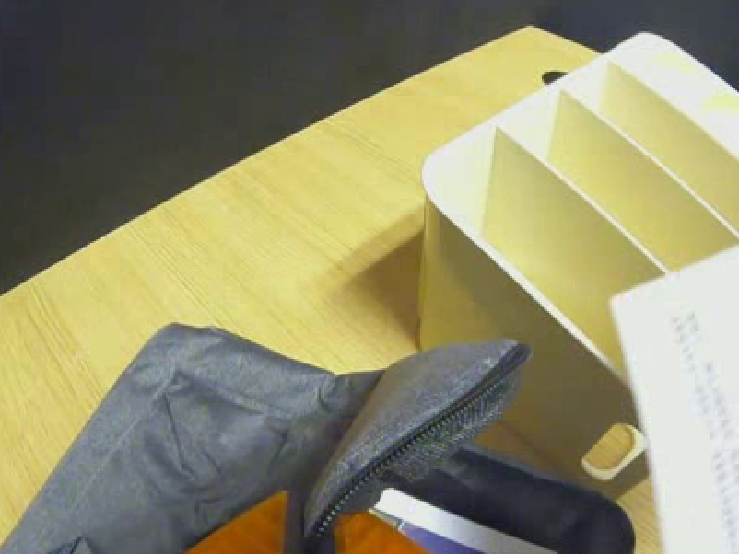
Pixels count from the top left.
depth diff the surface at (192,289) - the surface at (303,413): 12.2 centimeters
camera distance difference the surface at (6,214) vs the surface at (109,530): 11.6 centimeters
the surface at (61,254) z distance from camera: 55.3 centimeters
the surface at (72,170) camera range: 48.8 centimeters
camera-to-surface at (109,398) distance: 41.8 centimeters
